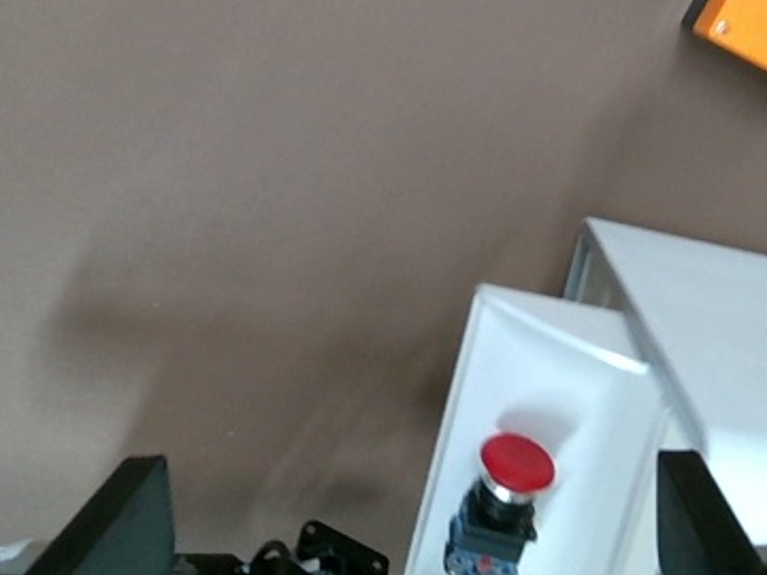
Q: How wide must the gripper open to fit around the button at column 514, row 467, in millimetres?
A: ~36 mm.
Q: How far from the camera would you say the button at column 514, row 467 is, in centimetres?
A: ~39.0 cm.
